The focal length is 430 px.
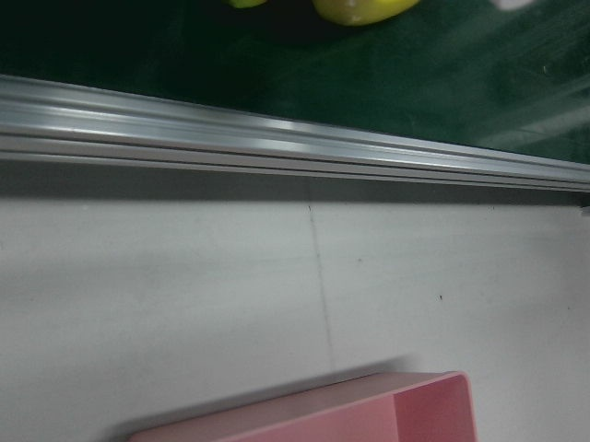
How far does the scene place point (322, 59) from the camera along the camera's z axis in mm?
281

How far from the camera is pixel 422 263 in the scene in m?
0.586

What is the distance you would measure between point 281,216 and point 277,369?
160 mm

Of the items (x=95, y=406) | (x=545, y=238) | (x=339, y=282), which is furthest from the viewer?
(x=545, y=238)

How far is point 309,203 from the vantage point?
49.6 centimetres

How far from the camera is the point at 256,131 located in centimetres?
23.8

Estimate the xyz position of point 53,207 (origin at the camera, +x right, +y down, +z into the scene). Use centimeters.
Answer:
(-19.6, -1.1, 34.3)

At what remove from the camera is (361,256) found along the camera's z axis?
20.68 inches

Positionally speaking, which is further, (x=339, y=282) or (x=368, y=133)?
(x=339, y=282)

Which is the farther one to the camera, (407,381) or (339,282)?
(339,282)

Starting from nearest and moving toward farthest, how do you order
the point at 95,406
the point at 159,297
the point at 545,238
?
the point at 95,406, the point at 159,297, the point at 545,238

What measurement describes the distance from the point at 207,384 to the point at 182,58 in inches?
11.30

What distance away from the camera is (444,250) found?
0.620 meters

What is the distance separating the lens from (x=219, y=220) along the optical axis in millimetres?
425

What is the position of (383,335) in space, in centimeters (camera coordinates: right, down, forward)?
(10.7, 14.0, 52.0)

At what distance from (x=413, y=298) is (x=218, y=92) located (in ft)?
1.395

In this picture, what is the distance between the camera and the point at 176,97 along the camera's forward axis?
0.212 m

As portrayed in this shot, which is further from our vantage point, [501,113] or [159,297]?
[501,113]

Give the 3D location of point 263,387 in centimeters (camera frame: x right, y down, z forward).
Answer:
(-3.2, 16.3, 41.6)

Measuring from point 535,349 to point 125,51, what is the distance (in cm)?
75.3

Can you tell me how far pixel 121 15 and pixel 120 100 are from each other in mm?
44

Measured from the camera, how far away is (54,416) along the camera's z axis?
0.315 m

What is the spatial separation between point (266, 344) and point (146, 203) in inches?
7.16
